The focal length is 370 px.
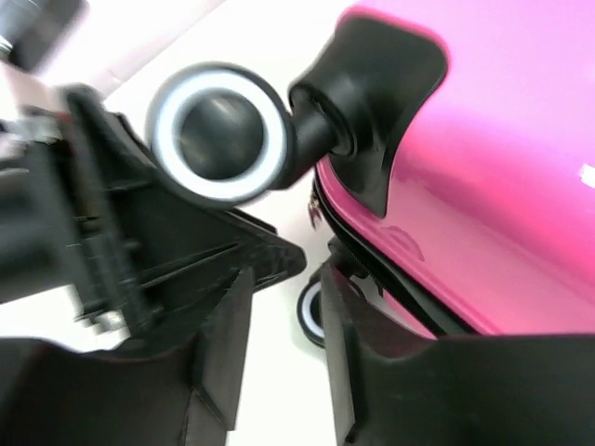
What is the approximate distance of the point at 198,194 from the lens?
0.441ft

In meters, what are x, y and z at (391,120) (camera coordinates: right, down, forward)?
(0.036, -0.041, 0.143)

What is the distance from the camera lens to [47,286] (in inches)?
6.32

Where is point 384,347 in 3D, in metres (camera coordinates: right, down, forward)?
(0.016, 0.023, 0.069)

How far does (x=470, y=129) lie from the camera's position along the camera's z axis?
0.129 m

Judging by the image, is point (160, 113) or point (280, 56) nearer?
point (160, 113)

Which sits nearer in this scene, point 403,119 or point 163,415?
point 163,415

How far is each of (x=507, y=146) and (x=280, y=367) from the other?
25.7cm

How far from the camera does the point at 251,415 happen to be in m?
0.299

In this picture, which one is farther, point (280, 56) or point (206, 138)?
point (280, 56)

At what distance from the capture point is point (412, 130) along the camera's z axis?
0.454ft

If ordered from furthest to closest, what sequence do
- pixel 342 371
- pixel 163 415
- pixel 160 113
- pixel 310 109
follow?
pixel 310 109 → pixel 160 113 → pixel 342 371 → pixel 163 415

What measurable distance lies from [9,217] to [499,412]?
17.9 cm

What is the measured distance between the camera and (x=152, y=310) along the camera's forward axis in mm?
154

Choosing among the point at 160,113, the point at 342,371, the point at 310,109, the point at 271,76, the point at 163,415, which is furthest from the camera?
the point at 271,76

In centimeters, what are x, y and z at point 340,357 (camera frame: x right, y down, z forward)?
(1.0, 3.3, 9.1)

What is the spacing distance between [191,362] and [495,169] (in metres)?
0.112

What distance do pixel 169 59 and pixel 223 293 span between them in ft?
1.818

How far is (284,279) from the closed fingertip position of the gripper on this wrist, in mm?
41

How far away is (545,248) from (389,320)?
0.068m

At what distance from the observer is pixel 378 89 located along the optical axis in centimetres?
14.6

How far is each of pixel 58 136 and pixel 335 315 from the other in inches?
4.98

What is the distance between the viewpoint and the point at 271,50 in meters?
0.521

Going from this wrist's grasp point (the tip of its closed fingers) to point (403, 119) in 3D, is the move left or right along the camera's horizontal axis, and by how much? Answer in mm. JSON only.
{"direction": "right", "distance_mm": 45}

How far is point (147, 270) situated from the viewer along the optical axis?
15.5 cm

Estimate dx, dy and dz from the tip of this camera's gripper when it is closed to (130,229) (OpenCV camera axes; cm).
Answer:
(-6.4, -1.7, 0.1)

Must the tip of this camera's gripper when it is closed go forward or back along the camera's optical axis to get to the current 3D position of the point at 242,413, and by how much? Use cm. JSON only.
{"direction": "forward", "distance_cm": 15.3}
